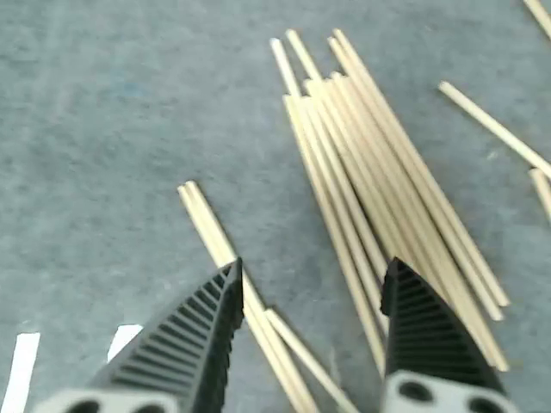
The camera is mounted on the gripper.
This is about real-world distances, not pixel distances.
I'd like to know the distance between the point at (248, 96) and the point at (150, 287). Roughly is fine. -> 128 millimetres
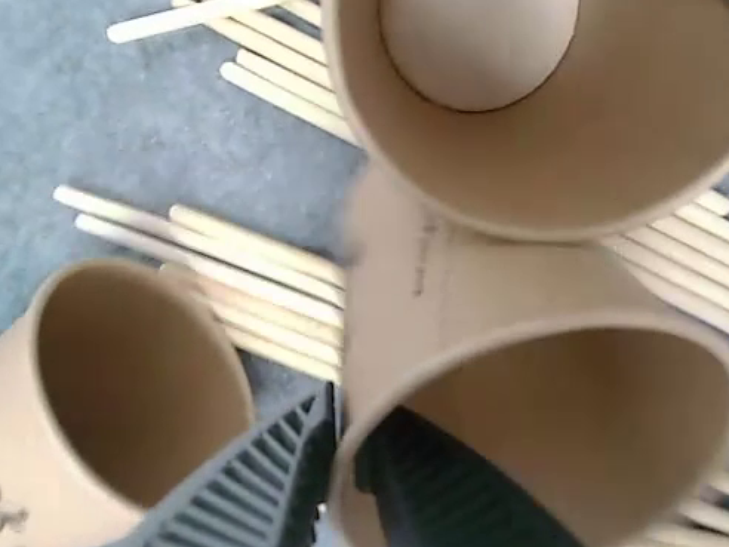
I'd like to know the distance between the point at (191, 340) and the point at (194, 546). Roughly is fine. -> 120 millimetres
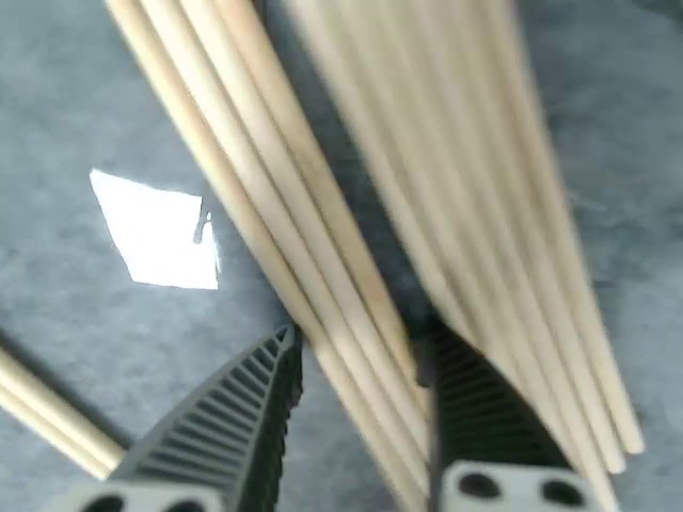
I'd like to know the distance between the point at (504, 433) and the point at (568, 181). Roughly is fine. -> 52 millimetres
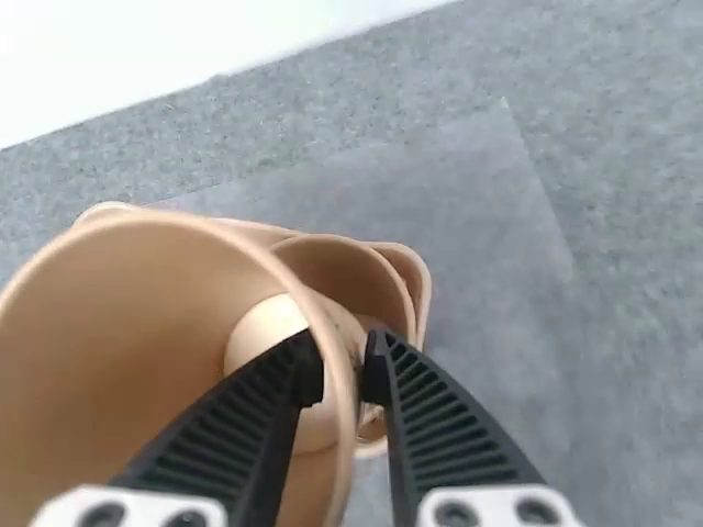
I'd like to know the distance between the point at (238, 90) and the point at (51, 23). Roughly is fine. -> 139 millimetres
